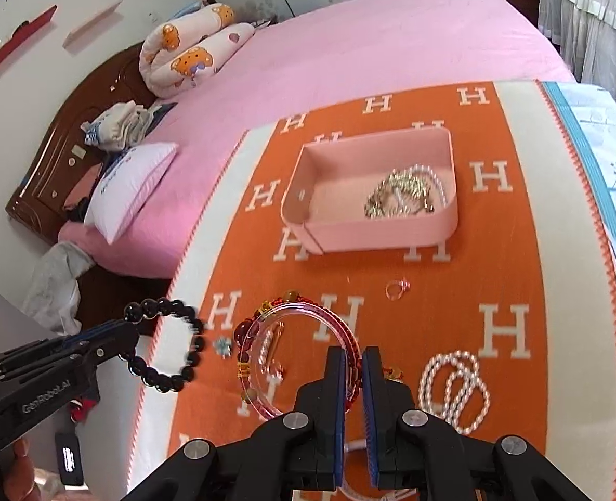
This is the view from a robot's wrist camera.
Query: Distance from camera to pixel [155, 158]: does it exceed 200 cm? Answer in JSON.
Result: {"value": false}
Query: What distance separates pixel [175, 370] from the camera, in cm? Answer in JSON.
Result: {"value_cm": 41.1}
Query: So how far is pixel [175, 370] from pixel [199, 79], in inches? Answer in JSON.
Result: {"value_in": 82.2}
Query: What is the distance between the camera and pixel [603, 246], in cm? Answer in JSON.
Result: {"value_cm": 23.9}
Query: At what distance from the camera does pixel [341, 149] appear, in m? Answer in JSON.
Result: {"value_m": 0.441}
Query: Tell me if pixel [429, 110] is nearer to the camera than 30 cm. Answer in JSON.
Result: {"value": false}
